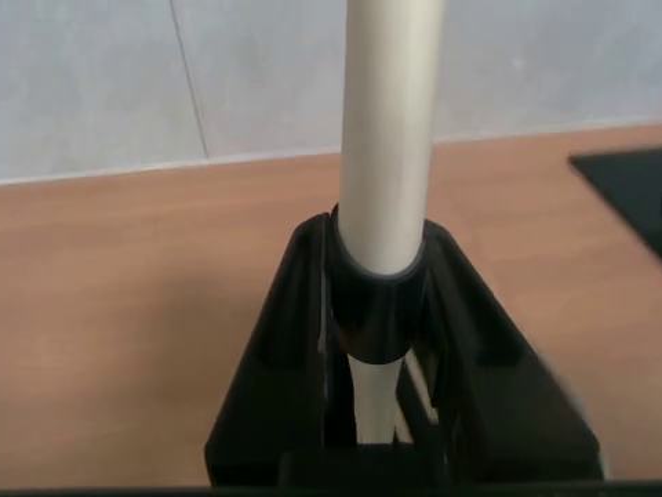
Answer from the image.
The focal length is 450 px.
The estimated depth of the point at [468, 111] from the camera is 67 cm.
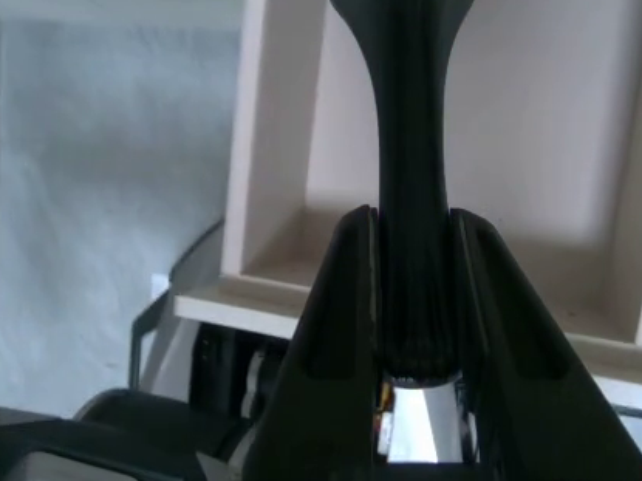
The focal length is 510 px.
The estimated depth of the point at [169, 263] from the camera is 116 cm.
